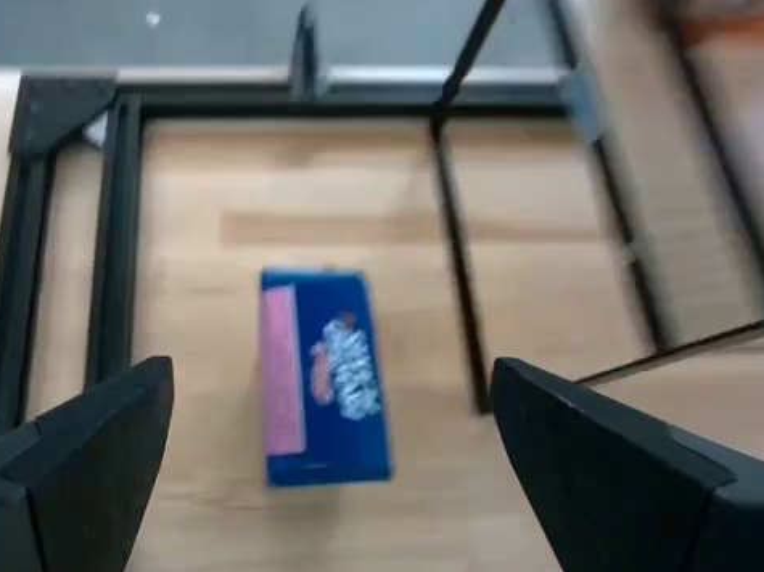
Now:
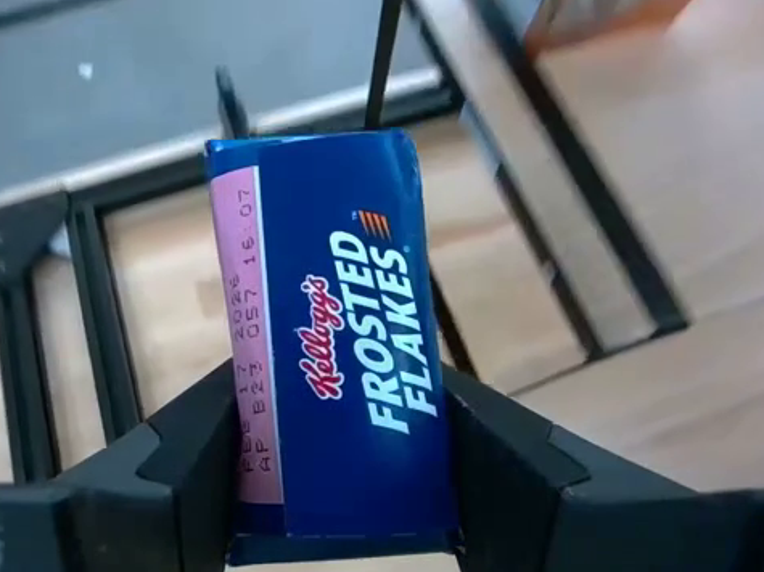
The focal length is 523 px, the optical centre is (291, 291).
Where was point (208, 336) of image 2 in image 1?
[219, 267]
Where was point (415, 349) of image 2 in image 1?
moved
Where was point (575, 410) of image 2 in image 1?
hidden
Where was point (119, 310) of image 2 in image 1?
[138, 215]
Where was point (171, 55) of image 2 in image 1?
[241, 26]
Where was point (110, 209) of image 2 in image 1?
[157, 115]
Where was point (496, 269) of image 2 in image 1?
[537, 281]
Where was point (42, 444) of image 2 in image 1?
[19, 325]
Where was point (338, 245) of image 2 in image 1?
moved
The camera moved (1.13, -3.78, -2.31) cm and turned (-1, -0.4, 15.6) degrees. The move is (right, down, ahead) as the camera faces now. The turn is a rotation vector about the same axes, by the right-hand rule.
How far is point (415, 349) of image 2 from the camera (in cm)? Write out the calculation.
Match in image 1: it moved, so can't triangulate
Depth ≈ 8.2 cm
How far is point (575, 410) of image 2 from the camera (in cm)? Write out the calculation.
Match in image 1: hidden, so can't triangulate
Depth ≈ 31.0 cm
